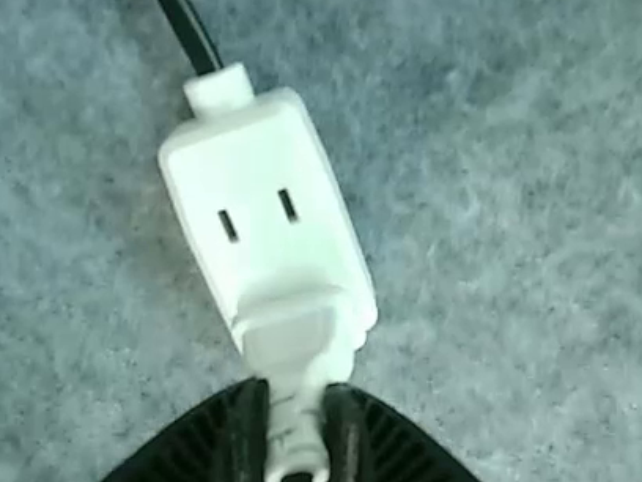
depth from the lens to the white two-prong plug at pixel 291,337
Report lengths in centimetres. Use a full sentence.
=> The white two-prong plug at pixel 291,337 has a depth from the camera of 13.0 centimetres.
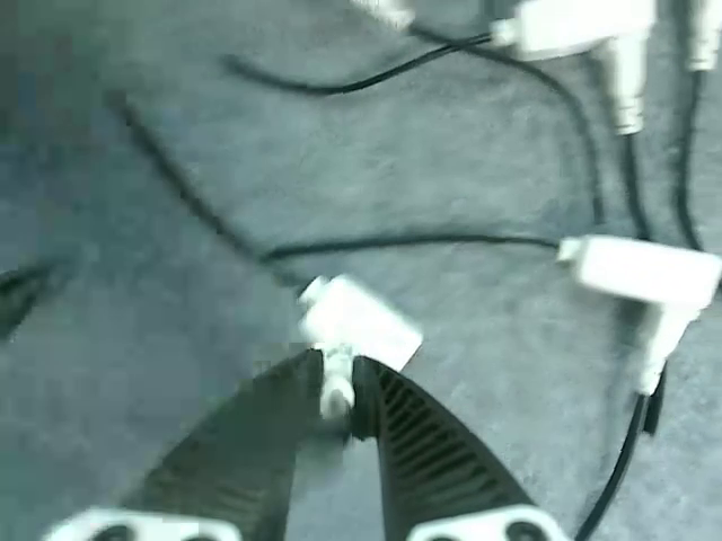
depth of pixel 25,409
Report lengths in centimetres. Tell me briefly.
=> Pixel 25,409 has a depth from the camera of 26.7 centimetres.
